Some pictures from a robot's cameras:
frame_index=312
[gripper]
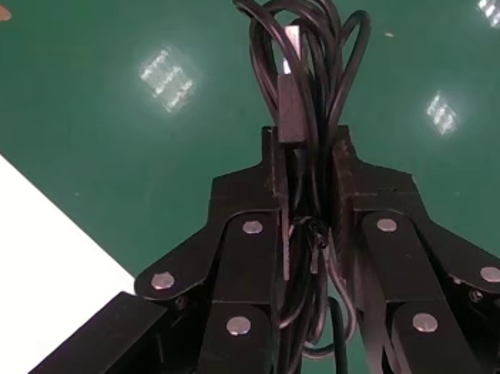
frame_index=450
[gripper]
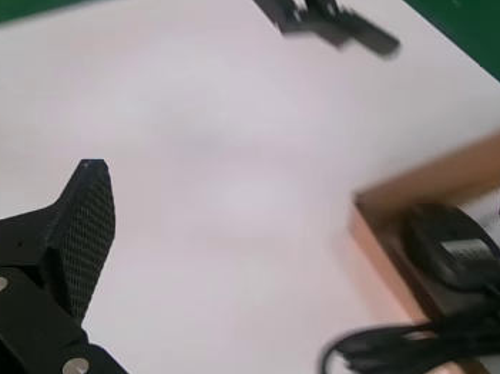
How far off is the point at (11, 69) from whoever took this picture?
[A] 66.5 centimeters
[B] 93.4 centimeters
A
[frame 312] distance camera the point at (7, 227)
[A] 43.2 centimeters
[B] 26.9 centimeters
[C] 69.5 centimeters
A
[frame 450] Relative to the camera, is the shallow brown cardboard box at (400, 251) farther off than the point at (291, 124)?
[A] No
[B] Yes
A
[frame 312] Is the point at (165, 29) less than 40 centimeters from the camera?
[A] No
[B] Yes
A
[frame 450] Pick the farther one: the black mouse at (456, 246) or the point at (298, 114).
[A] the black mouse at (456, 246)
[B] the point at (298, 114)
B
